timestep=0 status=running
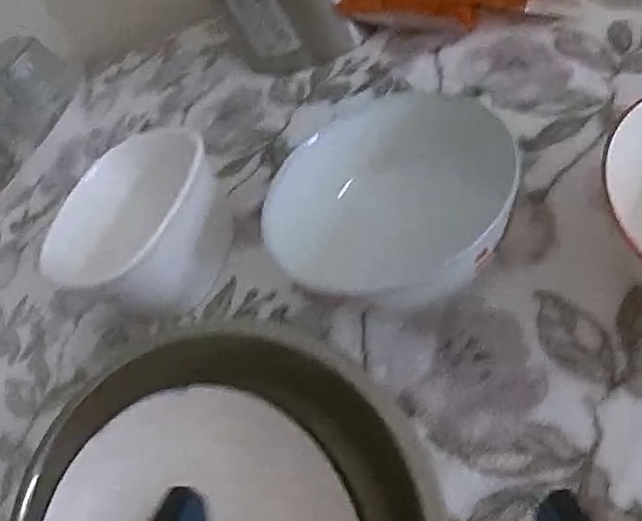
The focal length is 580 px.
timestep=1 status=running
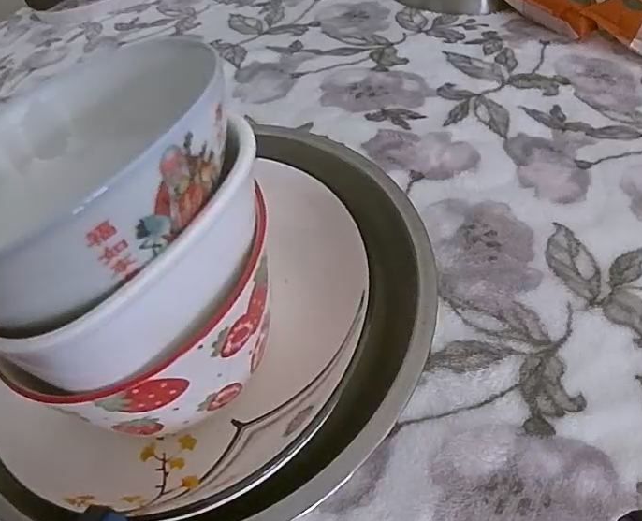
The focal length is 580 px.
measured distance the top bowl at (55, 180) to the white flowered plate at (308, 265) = 111 mm
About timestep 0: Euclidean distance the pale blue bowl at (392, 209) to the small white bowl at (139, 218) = 179 mm
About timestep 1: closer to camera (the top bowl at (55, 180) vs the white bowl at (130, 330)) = the white bowl
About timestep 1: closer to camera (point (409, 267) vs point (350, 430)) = point (350, 430)
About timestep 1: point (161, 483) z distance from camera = 198 mm
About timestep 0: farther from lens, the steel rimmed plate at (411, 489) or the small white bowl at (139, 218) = the small white bowl
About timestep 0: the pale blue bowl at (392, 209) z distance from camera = 280 mm
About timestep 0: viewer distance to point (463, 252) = 202 mm
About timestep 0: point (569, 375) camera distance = 212 mm
